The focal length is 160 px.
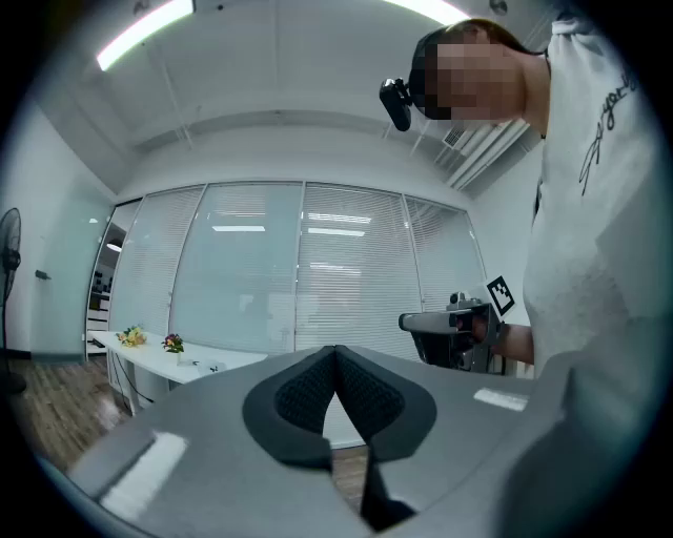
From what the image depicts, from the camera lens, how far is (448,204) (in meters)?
1.719

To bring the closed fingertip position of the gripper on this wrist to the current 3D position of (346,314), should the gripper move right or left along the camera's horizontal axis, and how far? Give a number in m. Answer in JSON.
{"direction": "right", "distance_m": 0.070}

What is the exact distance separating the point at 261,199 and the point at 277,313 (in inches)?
41.96

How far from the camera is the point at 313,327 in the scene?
110.9 cm

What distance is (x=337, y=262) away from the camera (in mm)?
1284

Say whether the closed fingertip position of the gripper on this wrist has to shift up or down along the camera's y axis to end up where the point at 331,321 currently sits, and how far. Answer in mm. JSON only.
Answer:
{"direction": "down", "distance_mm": 345}

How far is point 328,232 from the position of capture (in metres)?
1.354

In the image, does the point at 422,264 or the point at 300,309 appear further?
the point at 422,264

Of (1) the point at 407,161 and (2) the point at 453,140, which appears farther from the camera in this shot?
(1) the point at 407,161

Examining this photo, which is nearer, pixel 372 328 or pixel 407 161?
pixel 372 328

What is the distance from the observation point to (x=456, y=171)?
1.623m

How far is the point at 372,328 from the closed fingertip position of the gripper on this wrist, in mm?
1169

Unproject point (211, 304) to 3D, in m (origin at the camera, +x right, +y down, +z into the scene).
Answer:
(-0.971, 0.288, 1.038)

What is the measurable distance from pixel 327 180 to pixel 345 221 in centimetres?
51.0

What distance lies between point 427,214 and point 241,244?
1.916m

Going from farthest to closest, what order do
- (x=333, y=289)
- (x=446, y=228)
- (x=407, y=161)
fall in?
1. (x=407, y=161)
2. (x=446, y=228)
3. (x=333, y=289)

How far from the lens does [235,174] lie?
1.395 metres

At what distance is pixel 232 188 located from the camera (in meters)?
1.361

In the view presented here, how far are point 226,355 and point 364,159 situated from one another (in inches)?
92.77

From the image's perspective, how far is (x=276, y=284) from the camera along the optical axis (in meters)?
1.161

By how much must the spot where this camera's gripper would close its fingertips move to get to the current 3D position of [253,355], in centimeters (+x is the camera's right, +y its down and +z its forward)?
(-56.8, 55.0, 81.9)

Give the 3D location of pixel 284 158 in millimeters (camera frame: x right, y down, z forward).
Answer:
(-588, -1247, 1549)

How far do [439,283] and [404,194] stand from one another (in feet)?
3.389

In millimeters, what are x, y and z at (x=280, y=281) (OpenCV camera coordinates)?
(-427, 105, 1171)

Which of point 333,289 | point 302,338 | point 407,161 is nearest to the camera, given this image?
point 302,338

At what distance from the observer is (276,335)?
1.051 m

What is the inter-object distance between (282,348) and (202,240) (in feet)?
3.836
